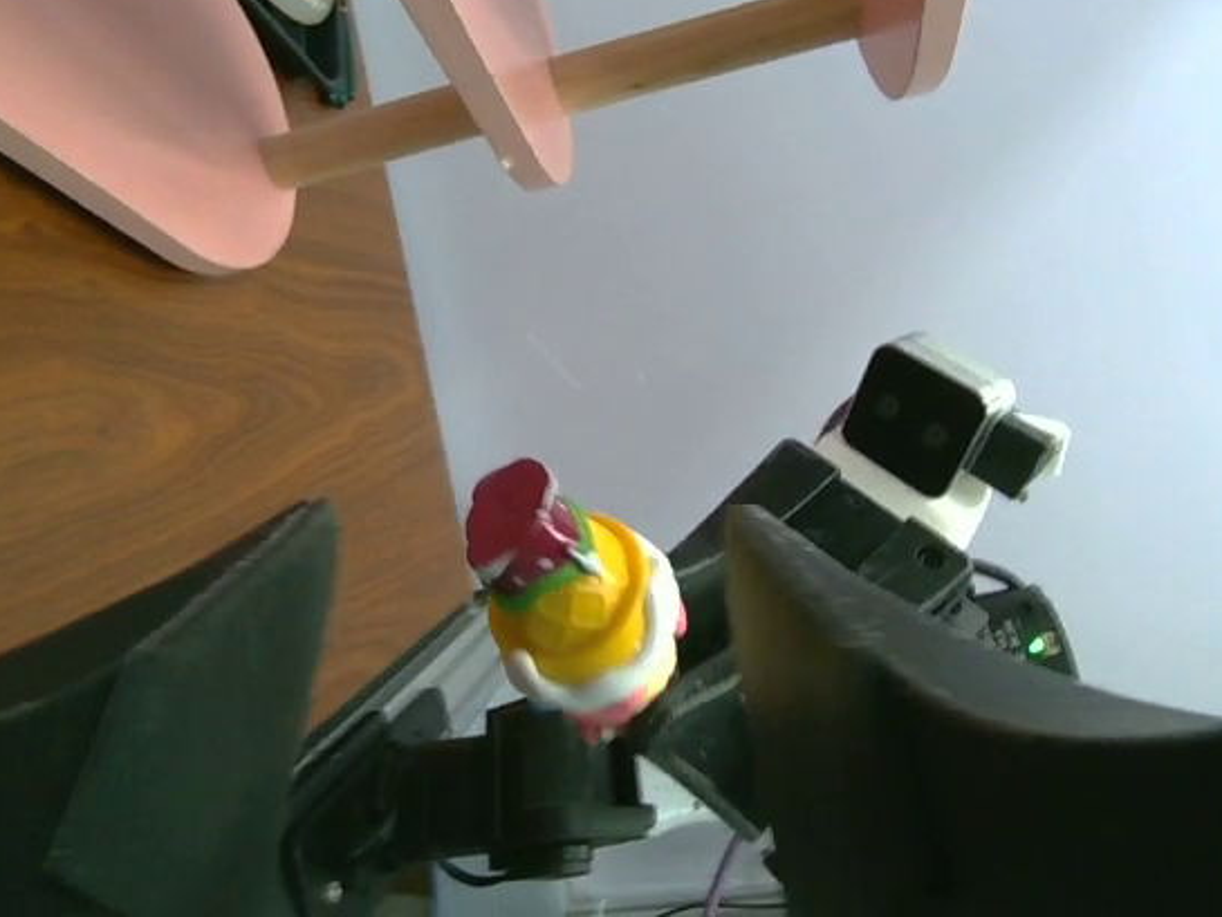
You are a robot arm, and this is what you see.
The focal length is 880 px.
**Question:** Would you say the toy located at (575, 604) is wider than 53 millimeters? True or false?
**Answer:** False.

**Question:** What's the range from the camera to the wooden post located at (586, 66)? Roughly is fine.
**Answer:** 437 millimeters.

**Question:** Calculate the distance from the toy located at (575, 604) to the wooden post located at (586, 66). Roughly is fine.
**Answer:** 341 millimeters.

